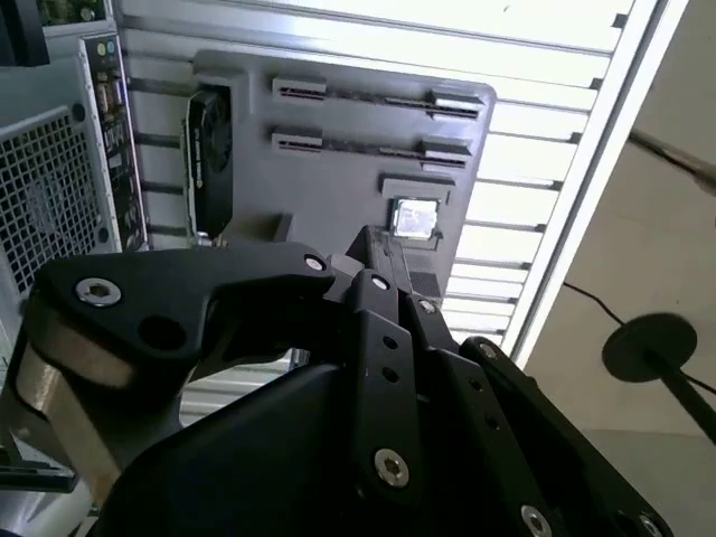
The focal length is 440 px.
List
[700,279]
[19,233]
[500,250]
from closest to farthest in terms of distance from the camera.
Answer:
[19,233], [500,250], [700,279]

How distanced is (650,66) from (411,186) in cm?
19.2

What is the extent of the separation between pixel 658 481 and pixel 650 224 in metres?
1.08

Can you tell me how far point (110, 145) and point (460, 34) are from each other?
250 millimetres

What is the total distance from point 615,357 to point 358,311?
5.713 ft

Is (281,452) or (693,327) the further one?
(693,327)

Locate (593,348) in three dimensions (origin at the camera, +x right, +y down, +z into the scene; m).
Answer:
(0.832, 0.285, 1.546)

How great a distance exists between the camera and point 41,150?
22.7 cm

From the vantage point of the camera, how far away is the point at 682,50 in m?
1.04

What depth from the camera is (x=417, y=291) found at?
369 millimetres

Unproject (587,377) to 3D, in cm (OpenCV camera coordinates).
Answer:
(85.5, 40.7, 162.5)

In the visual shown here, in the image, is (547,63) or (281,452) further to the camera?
(547,63)

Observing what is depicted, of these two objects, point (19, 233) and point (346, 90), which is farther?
point (346, 90)

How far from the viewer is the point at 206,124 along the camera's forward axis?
0.26 m

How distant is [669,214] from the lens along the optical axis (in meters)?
1.27

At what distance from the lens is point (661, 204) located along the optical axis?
1.26 metres

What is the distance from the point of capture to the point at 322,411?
76mm

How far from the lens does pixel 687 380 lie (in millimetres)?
1419

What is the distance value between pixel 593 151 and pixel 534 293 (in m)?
0.14

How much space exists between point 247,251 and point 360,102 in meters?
0.25

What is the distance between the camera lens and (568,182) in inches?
14.21

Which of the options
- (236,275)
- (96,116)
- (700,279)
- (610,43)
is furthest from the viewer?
(700,279)

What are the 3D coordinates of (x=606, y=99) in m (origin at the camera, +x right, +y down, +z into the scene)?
(0.186, -0.126, 0.327)
